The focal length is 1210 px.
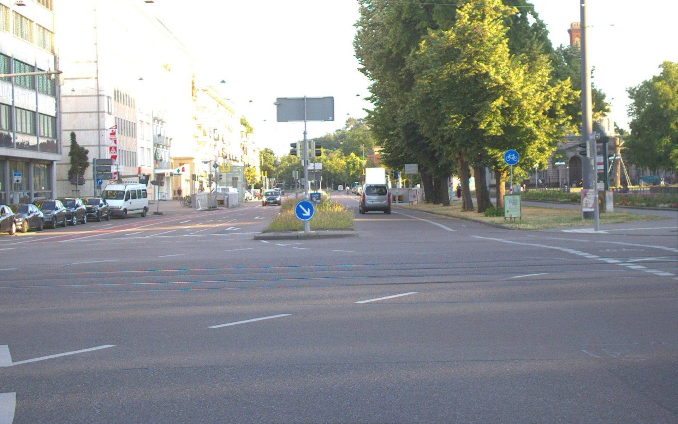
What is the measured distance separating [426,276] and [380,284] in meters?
1.54

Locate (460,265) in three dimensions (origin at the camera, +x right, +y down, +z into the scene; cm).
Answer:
(225, 105, 2205)

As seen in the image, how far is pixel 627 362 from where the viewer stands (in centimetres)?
1068

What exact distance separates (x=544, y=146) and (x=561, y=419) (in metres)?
46.3

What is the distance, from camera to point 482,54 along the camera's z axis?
177ft

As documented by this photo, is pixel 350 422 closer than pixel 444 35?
Yes

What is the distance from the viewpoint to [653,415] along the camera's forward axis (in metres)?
8.31

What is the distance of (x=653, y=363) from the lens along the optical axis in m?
10.6

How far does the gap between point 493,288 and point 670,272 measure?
360 centimetres

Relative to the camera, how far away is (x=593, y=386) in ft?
31.3

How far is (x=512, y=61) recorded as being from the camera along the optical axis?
175 feet

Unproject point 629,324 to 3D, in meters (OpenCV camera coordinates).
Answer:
(3.21, 1.27, 13.28)

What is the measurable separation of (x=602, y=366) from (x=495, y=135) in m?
43.9

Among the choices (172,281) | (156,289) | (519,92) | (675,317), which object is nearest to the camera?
(675,317)

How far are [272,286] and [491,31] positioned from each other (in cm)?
3689

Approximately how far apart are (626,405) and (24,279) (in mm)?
14331

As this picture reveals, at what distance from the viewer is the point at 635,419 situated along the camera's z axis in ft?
26.8

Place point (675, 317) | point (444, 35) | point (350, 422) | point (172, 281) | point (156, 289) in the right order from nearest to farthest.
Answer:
point (350, 422) < point (675, 317) < point (156, 289) < point (172, 281) < point (444, 35)

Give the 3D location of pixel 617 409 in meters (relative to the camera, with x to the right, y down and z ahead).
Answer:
(2.00, 1.43, 8.63)

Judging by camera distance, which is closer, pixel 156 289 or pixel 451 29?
pixel 156 289

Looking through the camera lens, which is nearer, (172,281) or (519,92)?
(172,281)

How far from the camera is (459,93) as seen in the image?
2324 inches

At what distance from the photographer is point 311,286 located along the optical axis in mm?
18493
